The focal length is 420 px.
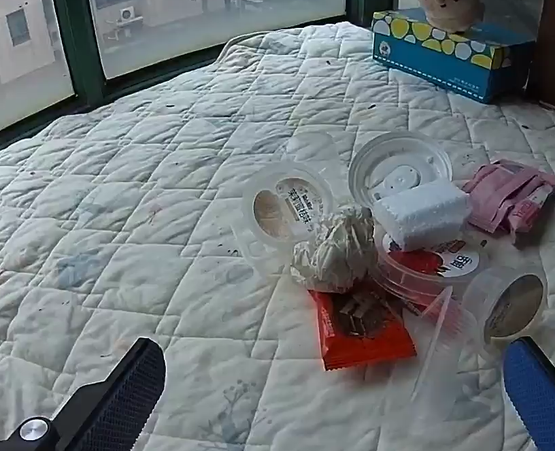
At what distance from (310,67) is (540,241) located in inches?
18.42

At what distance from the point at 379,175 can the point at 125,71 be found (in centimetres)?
52.2

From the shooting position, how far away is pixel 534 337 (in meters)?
0.25

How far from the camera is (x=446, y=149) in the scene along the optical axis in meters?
0.43

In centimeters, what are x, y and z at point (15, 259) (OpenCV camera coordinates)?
(-26.8, 3.4, 36.5)

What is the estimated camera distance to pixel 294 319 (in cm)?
29.6

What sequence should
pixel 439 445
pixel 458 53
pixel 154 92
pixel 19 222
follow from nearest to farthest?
1. pixel 439 445
2. pixel 19 222
3. pixel 458 53
4. pixel 154 92

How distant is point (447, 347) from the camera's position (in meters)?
0.26

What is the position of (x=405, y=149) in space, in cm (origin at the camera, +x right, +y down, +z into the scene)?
(12.3, -7.4, 38.7)

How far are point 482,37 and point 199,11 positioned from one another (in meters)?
0.49

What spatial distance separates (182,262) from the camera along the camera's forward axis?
0.35m

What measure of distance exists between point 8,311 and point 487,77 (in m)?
0.62

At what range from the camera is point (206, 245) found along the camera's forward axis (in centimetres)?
36.2

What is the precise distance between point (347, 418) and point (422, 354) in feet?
0.23

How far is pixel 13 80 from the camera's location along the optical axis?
562 millimetres

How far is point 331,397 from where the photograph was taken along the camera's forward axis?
0.24 metres

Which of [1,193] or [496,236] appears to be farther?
[1,193]

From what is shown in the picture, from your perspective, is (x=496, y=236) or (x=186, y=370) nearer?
(x=186, y=370)

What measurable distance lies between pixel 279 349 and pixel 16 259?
0.28 m

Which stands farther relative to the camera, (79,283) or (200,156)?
(200,156)

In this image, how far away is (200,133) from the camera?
515 millimetres

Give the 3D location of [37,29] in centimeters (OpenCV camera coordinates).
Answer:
(-39.8, -30.8, 54.1)

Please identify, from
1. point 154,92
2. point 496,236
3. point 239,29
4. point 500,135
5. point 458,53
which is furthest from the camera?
point 239,29
